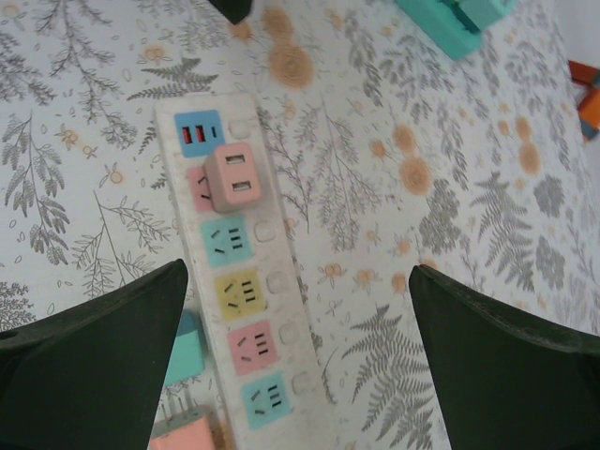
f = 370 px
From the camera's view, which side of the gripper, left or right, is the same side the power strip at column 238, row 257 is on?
left
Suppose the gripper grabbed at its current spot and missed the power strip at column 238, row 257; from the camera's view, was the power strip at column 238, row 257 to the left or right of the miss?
left
